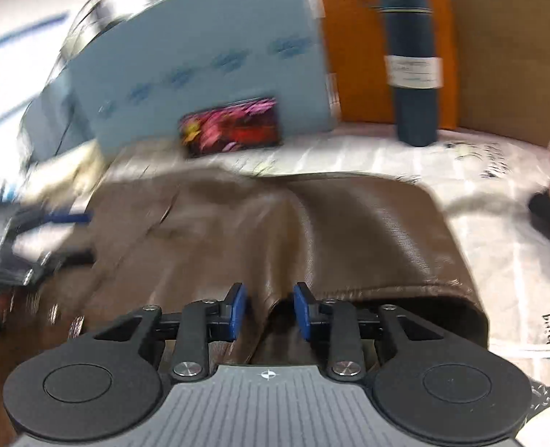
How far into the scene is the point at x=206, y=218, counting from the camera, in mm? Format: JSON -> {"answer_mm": 216}
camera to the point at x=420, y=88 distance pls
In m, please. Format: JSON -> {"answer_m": 0.264}
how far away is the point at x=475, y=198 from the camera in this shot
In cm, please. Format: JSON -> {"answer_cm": 17.9}
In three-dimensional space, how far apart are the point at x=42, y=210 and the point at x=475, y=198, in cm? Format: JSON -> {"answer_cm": 41.5}
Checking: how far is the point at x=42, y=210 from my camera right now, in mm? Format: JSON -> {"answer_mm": 211}
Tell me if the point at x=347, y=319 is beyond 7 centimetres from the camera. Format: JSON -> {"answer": true}
